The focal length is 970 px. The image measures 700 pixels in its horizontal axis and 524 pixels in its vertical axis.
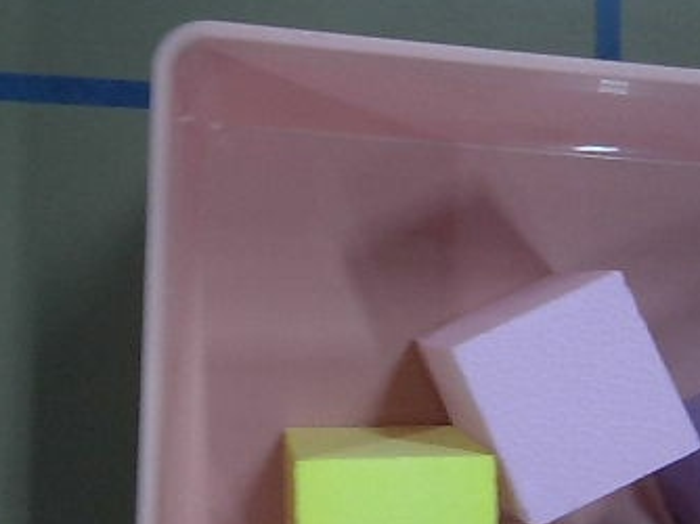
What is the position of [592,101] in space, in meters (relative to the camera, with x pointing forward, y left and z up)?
(0.295, -0.073, 0.048)

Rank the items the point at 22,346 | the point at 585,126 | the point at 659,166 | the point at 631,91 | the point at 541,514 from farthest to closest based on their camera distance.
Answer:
the point at 659,166 > the point at 22,346 > the point at 585,126 > the point at 541,514 > the point at 631,91

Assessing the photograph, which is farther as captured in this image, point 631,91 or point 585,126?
point 585,126

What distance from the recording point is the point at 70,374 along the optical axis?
0.36 meters

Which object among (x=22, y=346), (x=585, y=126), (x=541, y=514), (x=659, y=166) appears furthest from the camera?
(x=659, y=166)

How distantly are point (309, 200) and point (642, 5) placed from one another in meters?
0.15

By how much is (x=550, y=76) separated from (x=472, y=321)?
107mm

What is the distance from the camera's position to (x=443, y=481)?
0.984 ft

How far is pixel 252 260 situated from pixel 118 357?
62mm

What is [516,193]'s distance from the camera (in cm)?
37.9

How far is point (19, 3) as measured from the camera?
0.36 metres

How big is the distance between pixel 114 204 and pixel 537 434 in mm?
176

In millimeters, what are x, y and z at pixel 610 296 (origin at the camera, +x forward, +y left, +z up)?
(314, -83, -11)

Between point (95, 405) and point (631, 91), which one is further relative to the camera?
point (95, 405)

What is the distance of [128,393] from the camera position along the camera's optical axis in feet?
1.19

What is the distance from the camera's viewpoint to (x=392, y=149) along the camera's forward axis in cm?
37.3

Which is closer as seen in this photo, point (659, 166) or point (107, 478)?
point (107, 478)

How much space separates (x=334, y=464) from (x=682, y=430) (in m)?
0.11

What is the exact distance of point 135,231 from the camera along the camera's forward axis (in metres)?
0.36

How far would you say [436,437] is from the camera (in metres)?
0.33

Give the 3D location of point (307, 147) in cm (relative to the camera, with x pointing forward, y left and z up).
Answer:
(36.8, 1.6, 4.3)

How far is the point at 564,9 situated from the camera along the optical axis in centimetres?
38.5

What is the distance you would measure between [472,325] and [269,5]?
5.71 inches
